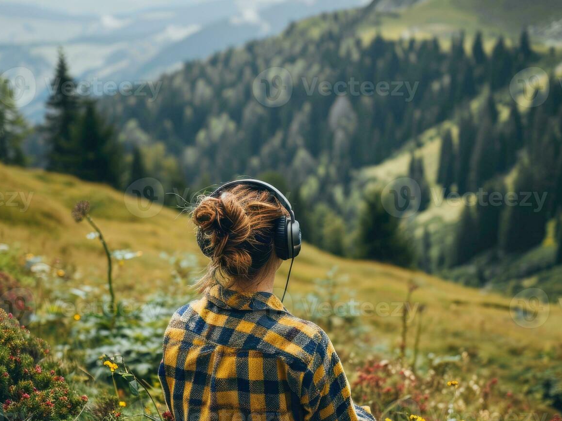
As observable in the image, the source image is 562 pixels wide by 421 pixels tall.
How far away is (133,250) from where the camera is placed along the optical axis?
22343 millimetres

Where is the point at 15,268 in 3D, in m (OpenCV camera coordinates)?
(-5.13, 1.12, 9.45)

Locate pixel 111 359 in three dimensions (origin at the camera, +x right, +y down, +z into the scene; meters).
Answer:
(-1.36, 1.20, 3.88)

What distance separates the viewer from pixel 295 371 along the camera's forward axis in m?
2.57

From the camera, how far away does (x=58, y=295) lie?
831 cm

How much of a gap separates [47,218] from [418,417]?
71.5 ft

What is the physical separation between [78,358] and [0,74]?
52.1 metres

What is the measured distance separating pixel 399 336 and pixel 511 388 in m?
3.48

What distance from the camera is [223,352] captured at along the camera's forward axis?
9.03 ft

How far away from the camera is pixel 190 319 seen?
2.99 meters

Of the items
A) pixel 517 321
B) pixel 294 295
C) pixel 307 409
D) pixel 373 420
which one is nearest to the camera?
pixel 307 409

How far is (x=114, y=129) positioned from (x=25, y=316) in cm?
5377

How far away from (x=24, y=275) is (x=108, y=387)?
5173mm

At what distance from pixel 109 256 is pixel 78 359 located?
134cm

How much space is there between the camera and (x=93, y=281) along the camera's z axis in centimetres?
1103

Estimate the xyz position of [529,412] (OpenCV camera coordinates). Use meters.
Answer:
(3.86, 3.14, 7.13)

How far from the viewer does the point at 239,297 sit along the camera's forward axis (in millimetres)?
2851

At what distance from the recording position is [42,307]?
733 cm

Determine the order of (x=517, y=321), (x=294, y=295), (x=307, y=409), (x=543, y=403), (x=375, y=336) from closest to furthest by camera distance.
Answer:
(x=307, y=409), (x=543, y=403), (x=375, y=336), (x=294, y=295), (x=517, y=321)

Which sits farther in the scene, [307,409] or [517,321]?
[517,321]

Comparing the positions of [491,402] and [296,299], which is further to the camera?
[296,299]

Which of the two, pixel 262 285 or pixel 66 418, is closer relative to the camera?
pixel 262 285

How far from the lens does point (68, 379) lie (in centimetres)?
449
